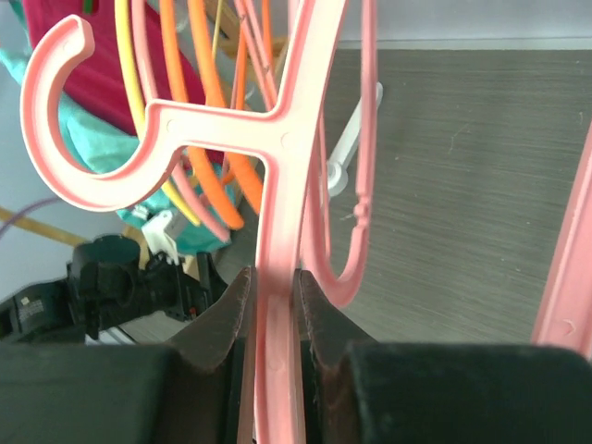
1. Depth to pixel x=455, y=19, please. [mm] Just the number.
653
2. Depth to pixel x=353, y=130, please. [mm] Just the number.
696
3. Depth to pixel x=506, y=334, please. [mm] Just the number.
490
